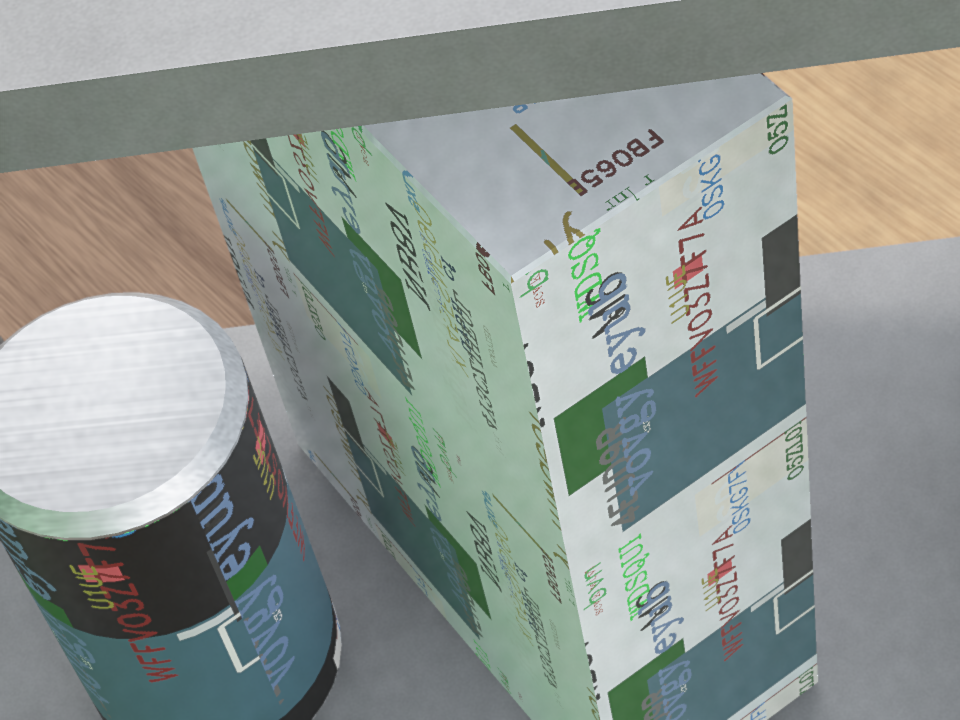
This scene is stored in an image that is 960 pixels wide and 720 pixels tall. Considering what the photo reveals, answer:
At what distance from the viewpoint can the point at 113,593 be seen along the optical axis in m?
0.524

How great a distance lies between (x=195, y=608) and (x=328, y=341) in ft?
0.225

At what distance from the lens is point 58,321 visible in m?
0.536

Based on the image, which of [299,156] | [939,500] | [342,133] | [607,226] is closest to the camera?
[607,226]

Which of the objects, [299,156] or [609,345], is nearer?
[609,345]

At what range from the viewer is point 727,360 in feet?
1.517

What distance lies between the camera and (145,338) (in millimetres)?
530

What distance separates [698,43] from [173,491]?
0.693ft

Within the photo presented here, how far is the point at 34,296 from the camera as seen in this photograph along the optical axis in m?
1.115

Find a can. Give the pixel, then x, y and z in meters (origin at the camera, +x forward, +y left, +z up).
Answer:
(159,517), at (0.506, 0.069, -0.034)

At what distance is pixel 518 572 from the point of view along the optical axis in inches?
20.36

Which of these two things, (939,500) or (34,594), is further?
(939,500)

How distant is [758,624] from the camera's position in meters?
0.549

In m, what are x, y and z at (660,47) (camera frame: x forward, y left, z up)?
(0.333, -0.025, 0.044)

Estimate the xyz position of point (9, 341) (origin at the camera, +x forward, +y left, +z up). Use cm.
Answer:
(53.4, 10.6, 0.4)

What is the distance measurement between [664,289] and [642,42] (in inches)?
4.14

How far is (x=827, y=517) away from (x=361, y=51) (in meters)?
0.320

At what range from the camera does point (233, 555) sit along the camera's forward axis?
0.532 m
